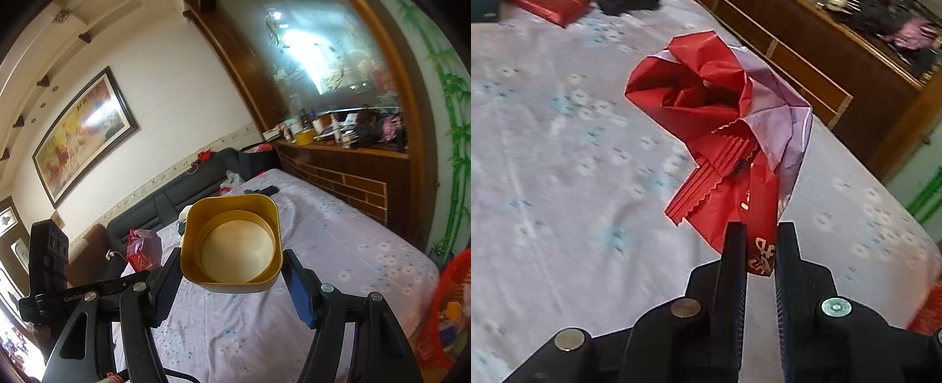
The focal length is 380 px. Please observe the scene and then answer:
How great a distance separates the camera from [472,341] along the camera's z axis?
0.766ft

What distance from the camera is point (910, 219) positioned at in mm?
460

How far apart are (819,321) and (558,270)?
27.4cm

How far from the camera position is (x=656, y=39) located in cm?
55.0

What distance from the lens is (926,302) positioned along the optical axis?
1.382ft

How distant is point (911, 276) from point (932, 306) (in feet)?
0.233

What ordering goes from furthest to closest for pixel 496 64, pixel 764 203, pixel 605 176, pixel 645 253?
pixel 496 64 → pixel 605 176 → pixel 645 253 → pixel 764 203

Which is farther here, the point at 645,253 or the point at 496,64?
the point at 496,64

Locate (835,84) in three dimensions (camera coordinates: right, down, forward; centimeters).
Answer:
(25.7, -21.1, 69.9)

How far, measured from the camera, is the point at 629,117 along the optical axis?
0.432m

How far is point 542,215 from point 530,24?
319 mm

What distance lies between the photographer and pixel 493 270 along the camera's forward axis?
0.274 m

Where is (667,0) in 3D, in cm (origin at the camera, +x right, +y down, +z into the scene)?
(-8.2, -35.0, 63.4)

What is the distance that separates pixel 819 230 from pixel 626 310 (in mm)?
231

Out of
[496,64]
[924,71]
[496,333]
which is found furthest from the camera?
[924,71]

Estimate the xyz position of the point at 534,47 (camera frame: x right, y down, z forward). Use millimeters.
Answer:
(-242, -185, 452)

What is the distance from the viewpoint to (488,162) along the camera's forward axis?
13.08 inches

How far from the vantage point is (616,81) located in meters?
0.464

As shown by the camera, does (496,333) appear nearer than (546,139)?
Yes

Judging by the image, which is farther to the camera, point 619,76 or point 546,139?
point 619,76

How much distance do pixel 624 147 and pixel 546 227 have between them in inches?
5.12

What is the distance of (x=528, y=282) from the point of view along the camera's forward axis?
28.1cm

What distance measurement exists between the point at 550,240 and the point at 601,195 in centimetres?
7.0
